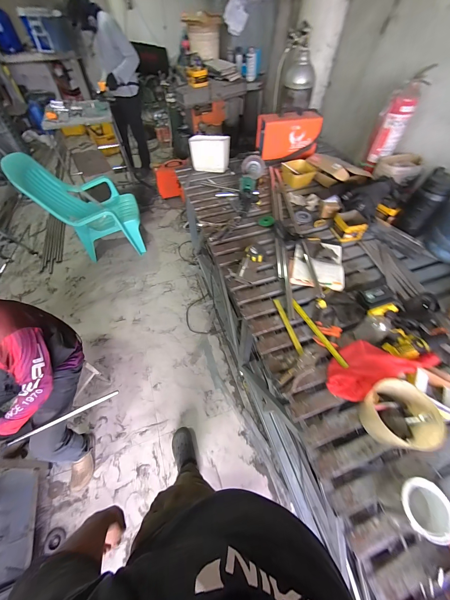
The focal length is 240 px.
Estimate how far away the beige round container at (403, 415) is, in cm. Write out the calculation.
Edge pixels: (358, 416), (443, 416)
Actual size ≈ 23.5 cm
Apparent size = 443 - 358 = 85 px
Distance = focal length * actual size / apparent size = 240 * 23.5 / 85 = 66.4 cm
